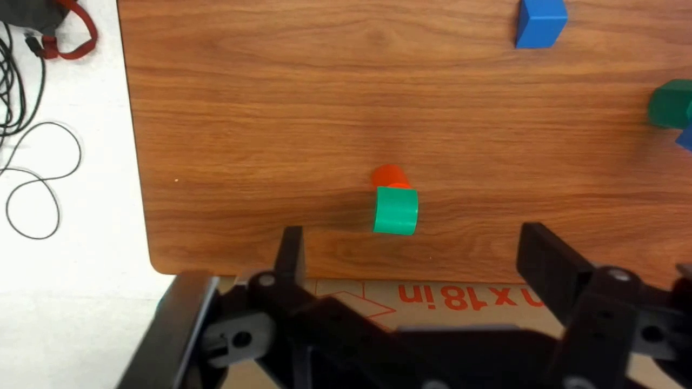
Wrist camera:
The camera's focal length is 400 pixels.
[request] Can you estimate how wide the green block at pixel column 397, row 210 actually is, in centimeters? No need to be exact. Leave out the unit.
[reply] 3
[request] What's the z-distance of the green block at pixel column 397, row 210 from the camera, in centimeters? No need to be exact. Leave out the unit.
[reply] 28
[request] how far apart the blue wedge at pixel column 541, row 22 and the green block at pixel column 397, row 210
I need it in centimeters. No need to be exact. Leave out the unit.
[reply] 18
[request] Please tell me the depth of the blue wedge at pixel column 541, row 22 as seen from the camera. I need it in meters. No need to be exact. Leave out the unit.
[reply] 0.30
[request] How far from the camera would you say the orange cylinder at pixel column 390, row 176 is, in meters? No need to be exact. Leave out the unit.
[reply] 0.32
